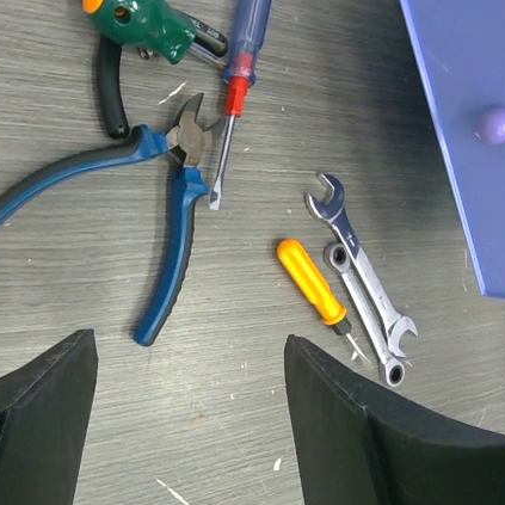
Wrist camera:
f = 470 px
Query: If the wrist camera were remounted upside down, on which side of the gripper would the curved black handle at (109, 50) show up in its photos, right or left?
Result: Right
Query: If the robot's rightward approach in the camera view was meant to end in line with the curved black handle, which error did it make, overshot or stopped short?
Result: Overshot
